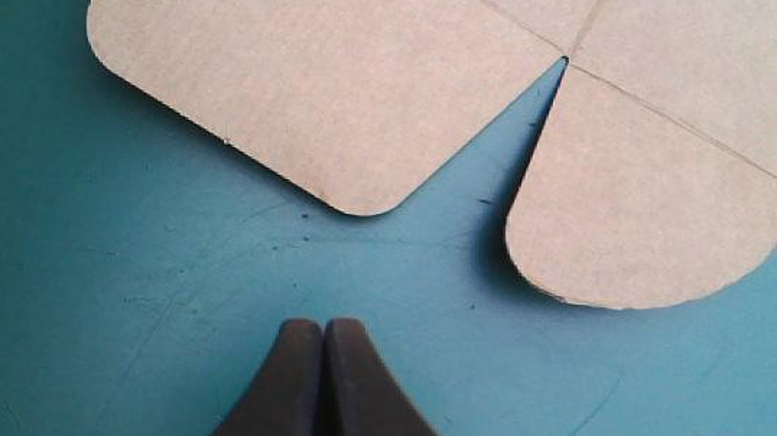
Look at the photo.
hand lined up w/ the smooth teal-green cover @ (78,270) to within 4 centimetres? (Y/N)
N.
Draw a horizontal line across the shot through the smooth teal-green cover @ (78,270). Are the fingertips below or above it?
Below.
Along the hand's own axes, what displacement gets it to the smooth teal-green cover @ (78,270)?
8.5 centimetres left, 4.5 centimetres down and 12.2 centimetres forward.
